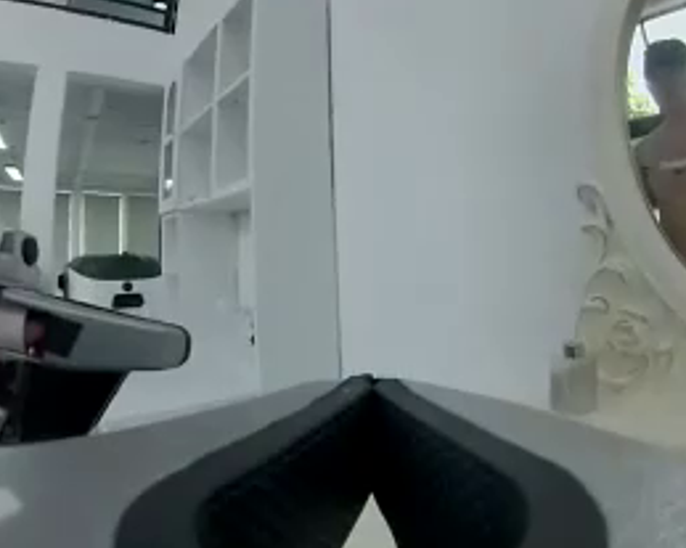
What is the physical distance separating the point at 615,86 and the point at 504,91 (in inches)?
9.27

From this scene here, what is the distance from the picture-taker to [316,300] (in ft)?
3.577

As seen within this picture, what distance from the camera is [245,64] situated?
1.120 m

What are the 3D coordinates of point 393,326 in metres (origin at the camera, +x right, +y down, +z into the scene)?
(0.119, 0.129, 0.967)

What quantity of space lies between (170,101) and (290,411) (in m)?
1.923

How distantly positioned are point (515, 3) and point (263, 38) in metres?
0.664

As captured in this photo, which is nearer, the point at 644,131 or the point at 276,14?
the point at 644,131

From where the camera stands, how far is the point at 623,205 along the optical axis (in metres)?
0.480

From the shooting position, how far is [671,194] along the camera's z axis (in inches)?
17.76

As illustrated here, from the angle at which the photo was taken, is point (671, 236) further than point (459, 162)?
No

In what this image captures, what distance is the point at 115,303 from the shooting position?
6.385ft

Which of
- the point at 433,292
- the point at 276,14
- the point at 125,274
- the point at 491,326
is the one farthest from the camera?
the point at 125,274

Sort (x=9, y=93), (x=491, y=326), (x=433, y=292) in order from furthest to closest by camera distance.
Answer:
(x=9, y=93)
(x=433, y=292)
(x=491, y=326)

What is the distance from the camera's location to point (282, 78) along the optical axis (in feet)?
3.258

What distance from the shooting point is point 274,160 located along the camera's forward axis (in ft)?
3.256

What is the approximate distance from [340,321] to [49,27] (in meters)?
2.849

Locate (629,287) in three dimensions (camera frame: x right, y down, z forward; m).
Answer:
(0.404, 0.034, 0.498)

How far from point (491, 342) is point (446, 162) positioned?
1.237ft

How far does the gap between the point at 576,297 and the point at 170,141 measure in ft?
5.377

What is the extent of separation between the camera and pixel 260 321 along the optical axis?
99.1cm

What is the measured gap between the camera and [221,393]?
96.3cm

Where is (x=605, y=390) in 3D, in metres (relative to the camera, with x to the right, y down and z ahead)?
(0.367, 0.181, 0.511)

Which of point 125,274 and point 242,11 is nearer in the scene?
point 242,11
